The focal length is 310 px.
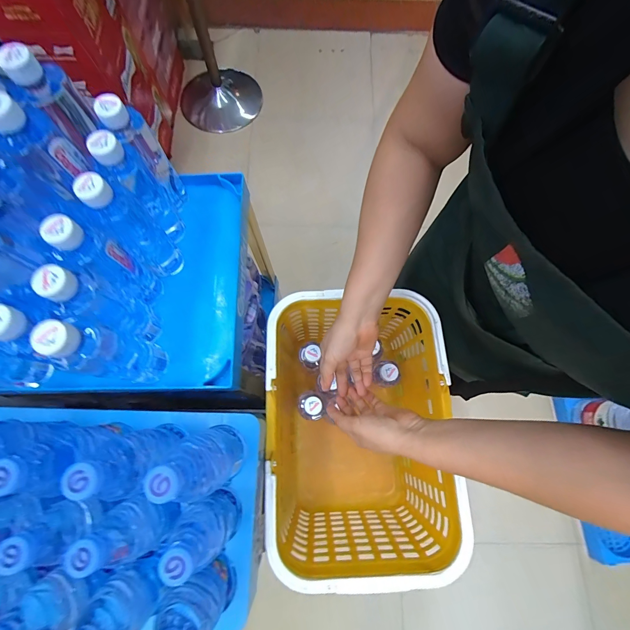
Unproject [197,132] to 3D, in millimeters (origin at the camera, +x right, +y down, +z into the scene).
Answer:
(-544, -846, 1456)

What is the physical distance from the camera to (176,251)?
497mm

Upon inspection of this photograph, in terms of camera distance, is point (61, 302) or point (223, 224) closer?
point (61, 302)

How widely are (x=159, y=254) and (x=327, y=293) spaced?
272 millimetres

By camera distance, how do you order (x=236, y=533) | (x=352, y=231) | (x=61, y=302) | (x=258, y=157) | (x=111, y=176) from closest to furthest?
(x=61, y=302) < (x=111, y=176) < (x=236, y=533) < (x=352, y=231) < (x=258, y=157)

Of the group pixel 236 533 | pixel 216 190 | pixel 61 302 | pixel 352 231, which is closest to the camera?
pixel 61 302

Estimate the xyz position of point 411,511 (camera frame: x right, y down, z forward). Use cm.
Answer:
(18.8, 38.3, 61.4)

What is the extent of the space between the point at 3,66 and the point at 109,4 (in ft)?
3.208

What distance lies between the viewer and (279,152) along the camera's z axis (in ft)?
5.990

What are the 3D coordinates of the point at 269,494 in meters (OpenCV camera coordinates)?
(-0.066, 0.263, 0.461)

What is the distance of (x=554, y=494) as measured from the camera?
0.268 m

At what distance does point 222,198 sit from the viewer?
54.5 cm

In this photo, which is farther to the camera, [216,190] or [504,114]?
[216,190]

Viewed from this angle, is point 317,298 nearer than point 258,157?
Yes

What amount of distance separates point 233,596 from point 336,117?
1.969 metres

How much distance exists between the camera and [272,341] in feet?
1.710

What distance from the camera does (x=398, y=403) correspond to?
70.9cm

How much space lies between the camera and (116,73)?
103.3 cm

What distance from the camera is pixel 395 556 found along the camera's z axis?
484 mm

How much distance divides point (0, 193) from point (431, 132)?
1.360ft

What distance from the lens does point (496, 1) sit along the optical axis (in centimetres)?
15.8

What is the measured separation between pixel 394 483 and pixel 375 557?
0.722 ft

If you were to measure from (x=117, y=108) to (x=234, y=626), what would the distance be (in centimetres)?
62.9
